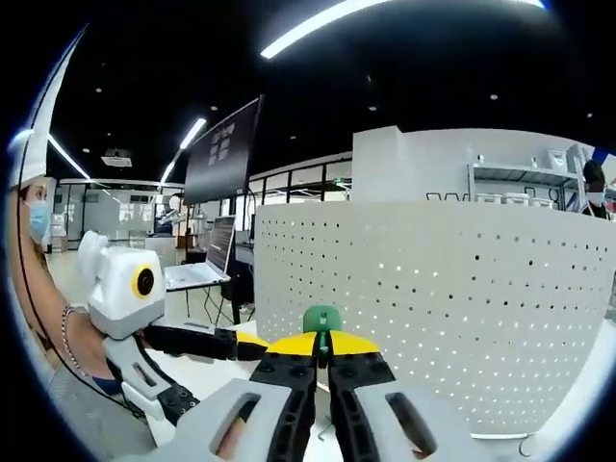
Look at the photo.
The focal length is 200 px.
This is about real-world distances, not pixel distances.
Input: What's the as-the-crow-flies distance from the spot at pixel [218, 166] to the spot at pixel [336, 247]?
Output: I get 61.8 cm.
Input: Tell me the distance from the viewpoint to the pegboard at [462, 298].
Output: Around 19.7 cm.
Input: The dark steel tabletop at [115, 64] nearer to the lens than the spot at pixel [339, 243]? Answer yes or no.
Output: I don't see any dark steel tabletop in this image.
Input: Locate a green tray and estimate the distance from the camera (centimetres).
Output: The camera can't see the green tray from here.
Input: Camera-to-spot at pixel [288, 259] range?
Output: I'd estimate 39.6 cm.
